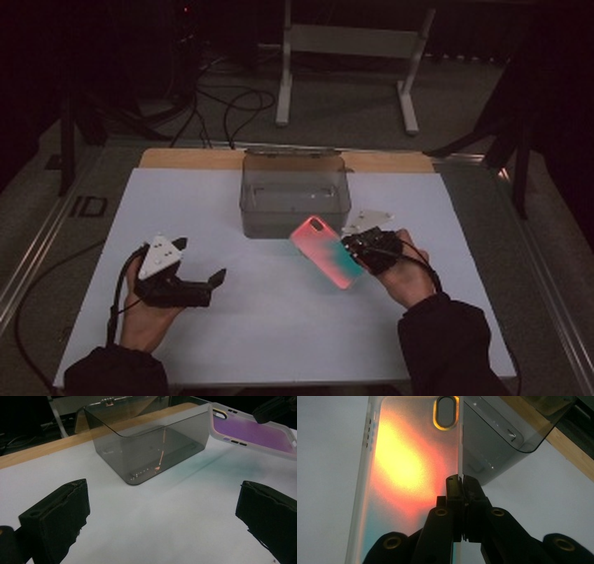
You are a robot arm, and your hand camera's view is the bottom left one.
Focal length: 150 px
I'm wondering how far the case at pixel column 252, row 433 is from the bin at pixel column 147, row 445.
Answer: Approx. 16 centimeters.
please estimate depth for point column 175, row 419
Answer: Approx. 42 centimeters.
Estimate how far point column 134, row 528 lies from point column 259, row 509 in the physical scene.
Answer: Approx. 17 centimeters.
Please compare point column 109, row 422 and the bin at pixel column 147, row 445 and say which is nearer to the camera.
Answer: The bin at pixel column 147, row 445.
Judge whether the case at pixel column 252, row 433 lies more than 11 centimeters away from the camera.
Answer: Yes.
